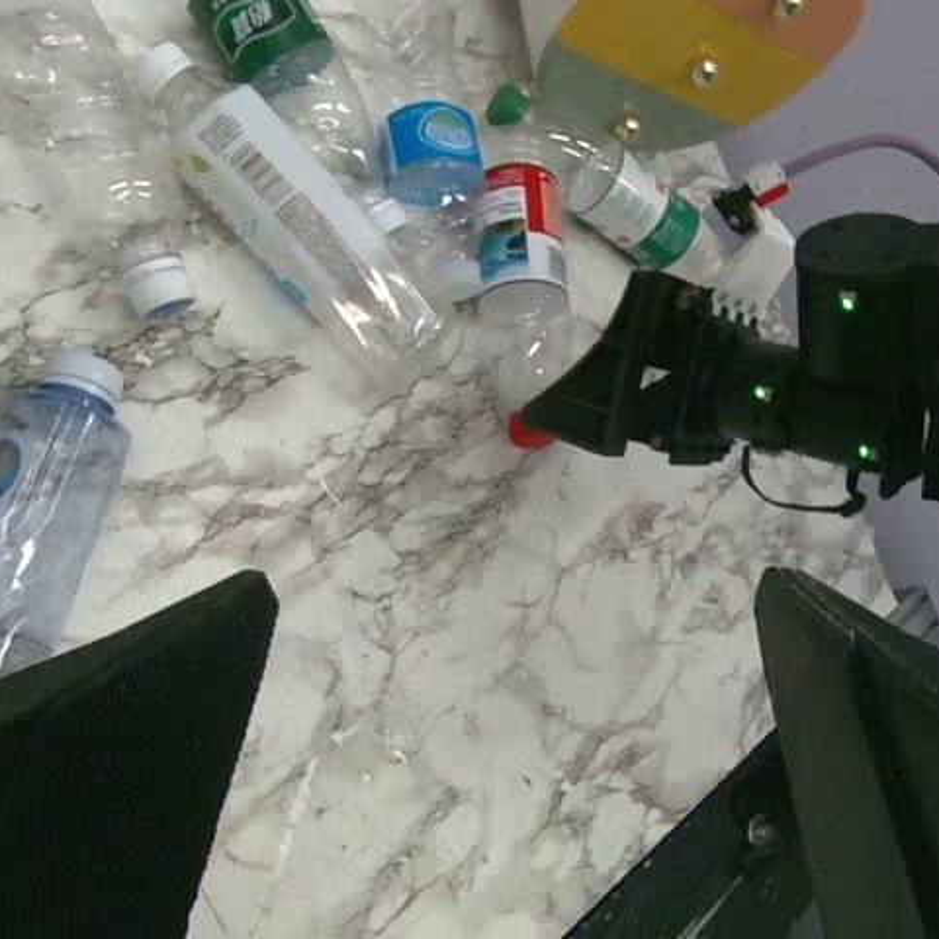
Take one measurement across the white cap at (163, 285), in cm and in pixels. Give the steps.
Physical size: about 2.9 cm
Opposite edges: (129, 300), (187, 276)
Size in pixels = sqrt((187 - 129)^2 + (300 - 276)^2) = 63 px
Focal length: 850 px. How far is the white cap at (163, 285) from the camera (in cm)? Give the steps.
Depth = focal length * physical size / size in pixels = 850 * 2.9 / 63 = 39.1 cm
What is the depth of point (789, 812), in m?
0.668
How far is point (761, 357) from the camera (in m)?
0.449
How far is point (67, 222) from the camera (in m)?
0.427
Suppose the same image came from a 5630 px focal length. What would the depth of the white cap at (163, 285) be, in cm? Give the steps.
Depth = focal length * physical size / size in pixels = 5630 * 2.9 / 63 = 259.2 cm
